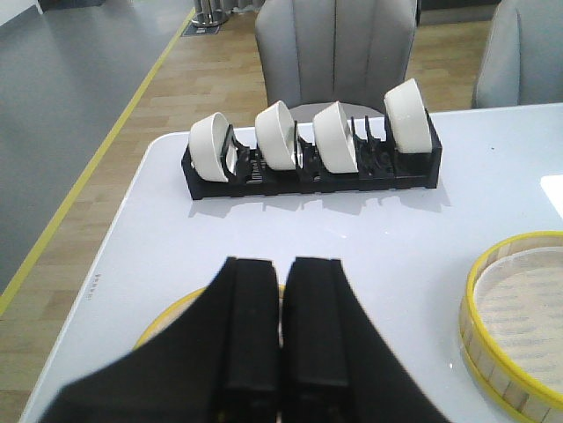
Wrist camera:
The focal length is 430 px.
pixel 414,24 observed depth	1247 mm
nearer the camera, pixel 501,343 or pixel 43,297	pixel 501,343
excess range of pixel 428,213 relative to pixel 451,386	197 mm
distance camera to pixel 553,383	406 mm
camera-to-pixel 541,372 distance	416 mm
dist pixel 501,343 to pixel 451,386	68 mm
